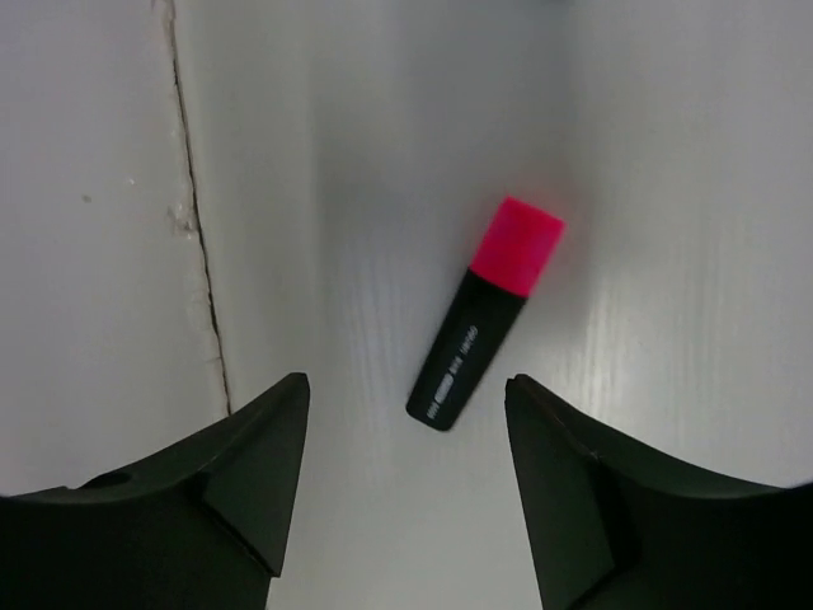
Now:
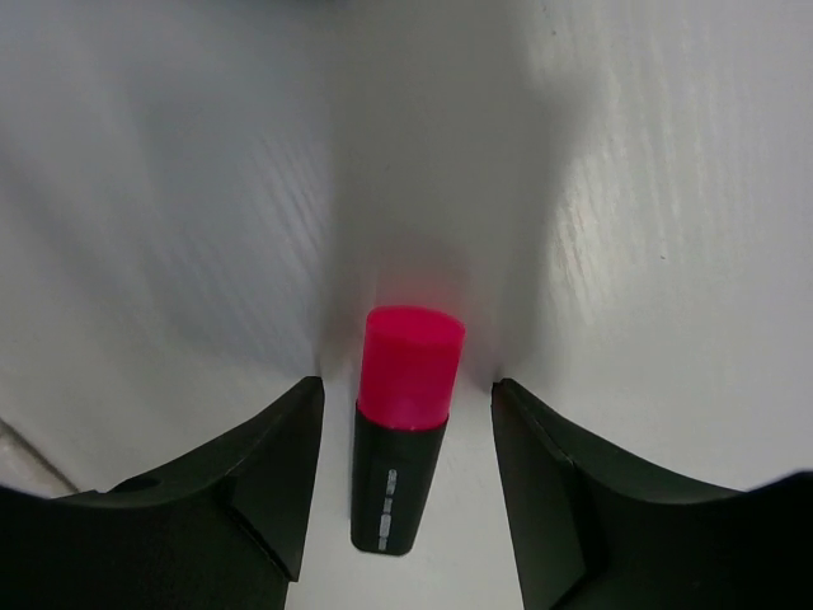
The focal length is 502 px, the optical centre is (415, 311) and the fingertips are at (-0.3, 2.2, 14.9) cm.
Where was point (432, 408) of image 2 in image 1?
[525, 279]
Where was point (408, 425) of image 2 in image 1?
[505, 285]
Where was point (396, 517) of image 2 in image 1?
[458, 383]
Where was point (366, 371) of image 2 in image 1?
[487, 239]
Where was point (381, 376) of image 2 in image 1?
[501, 241]
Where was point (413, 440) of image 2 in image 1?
[502, 304]
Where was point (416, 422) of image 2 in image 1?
[510, 285]
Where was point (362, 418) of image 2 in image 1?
[471, 276]
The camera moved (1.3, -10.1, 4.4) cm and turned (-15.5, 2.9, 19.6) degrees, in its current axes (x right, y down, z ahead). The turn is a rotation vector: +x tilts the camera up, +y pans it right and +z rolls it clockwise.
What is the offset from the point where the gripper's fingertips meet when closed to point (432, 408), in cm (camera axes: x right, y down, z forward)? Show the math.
In image 1: (525, 279)
Lens distortion: small
With the camera's turn undone = (525, 279) rotated by (15.5, -2.9, -19.6) degrees = (463, 107)
Shift in y = 107 - 408 = -301 px
Pixels from centre = 107 - 311 = -204 px
Depth = (focal length · move down - pixels from centre · move ahead) / shift = (502 · (-10.1) - (-204) · 4.4) / (-301) = (-5070.2 - (-897.6)) / (-301) = -4172.6 / (-301) = 13.9 cm
Right of the camera = (x - centre x) · depth / focal length = (432 - 415) · 13.9 / 502 = 0.5 cm
Down from the camera = (y - centre y) · depth / focal length = (408 - 311) · 13.9 / 502 = 2.7 cm
Offset = (right, down, depth) - fingertips = (0.5, 2.7, 13.9) - (-0.3, 2.2, 14.9) = (0.8, 0.5, -1.0) cm
Between the fingers? yes
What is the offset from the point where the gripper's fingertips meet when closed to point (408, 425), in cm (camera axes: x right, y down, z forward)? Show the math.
In image 1: (505, 285)
Lens distortion: small
With the camera's turn undone = (505, 285) rotated by (15.5, -2.9, -19.6) degrees = (445, 120)
Shift in y = 120 - 425 = -305 px
Pixels from centre = 120 - 311 = -191 px
Depth = (focal length · move down - pixels from centre · move ahead) / shift = (502 · (-10.1) - (-191) · 4.4) / (-305) = (-5070.2 - (-840.4)) / (-305) = -4229.8 / (-305) = 13.9 cm
Right of the camera = (x - centre x) · depth / focal length = (408 - 415) · 13.9 / 502 = -0.2 cm
Down from the camera = (y - centre y) · depth / focal length = (425 - 311) · 13.9 / 502 = 3.2 cm
Offset = (right, down, depth) - fingertips = (-0.2, 3.2, 13.9) - (-0.3, 2.2, 14.9) = (0.1, 1.0, -1.0) cm
Between the fingers? yes
